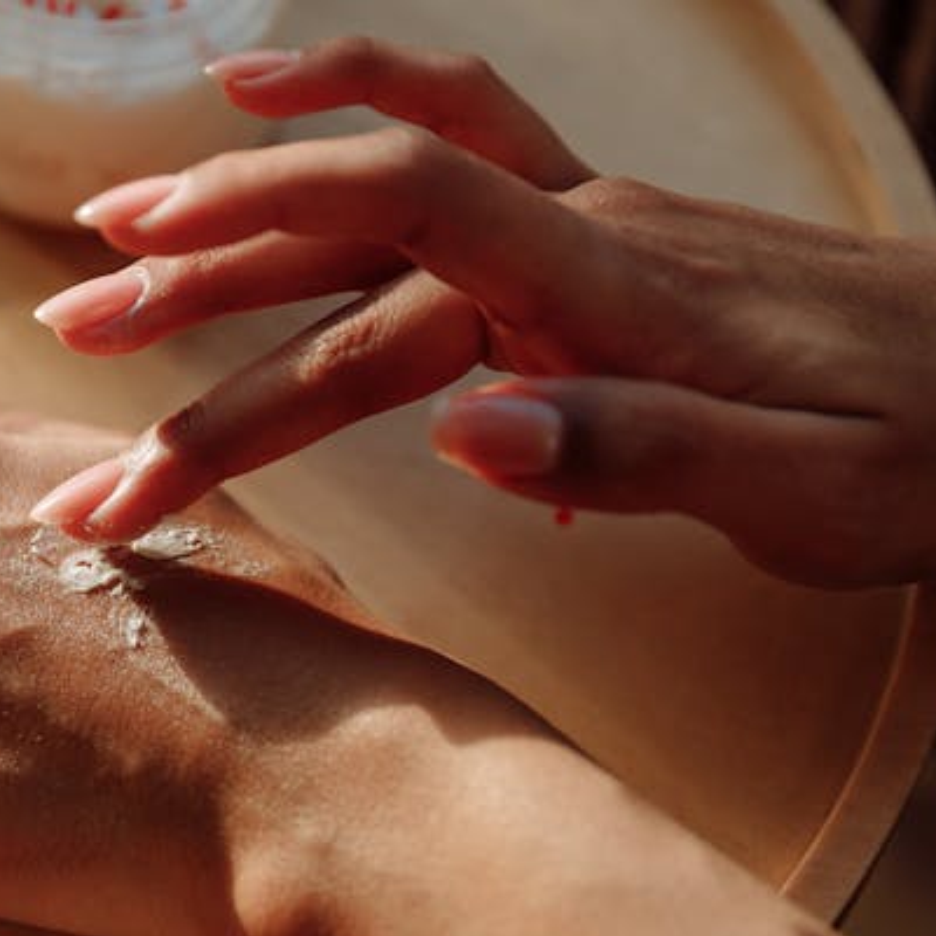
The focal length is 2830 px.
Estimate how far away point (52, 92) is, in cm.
45.6
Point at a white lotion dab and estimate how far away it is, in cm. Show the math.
Pixel: (120, 569)
Opposite edges: (33, 558), (211, 546)
Apparent size = √((211 − 33)² + (558 − 546)²) = 178 px
Physical size ≈ 2.7 cm
Distance = focal length × physical size / apparent size = 2830 × 2.7 / 178 = 42.9 cm
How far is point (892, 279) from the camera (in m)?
0.43
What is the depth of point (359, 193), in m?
0.39
